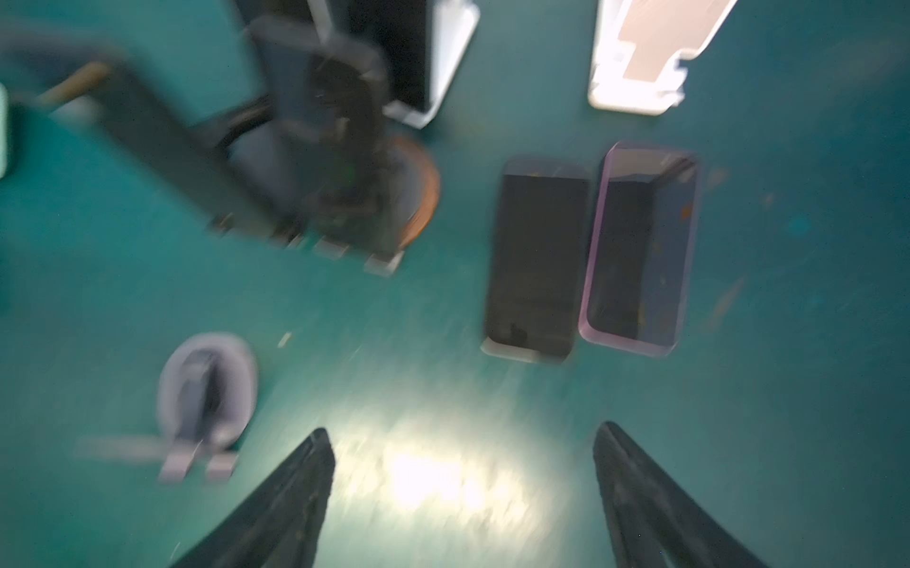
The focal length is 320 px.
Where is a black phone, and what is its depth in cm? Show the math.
Position in the image: (541, 211)
Opposite edges: (525, 360), (550, 159)
Span in the image = sqrt((550 - 525)^2 + (360 - 159)^2) = 203 px
Physical span: about 15.7 cm
Distance from the camera = focal length * physical span / span in the image = 320 * 15.7 / 203 = 24.7 cm
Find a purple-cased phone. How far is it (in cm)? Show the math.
Position in the image: (649, 198)
Opposite edges: (626, 350), (656, 147)
Span in the image = sqrt((656 - 626)^2 + (350 - 147)^2) = 205 px
Physical span: about 15.7 cm
Distance from the camera = focal length * physical span / span in the image = 320 * 15.7 / 205 = 24.5 cm
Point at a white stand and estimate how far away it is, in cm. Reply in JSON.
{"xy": [649, 34], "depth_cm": 22.4}
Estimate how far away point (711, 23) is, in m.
0.212
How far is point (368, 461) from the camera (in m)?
0.249
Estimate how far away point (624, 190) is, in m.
0.260
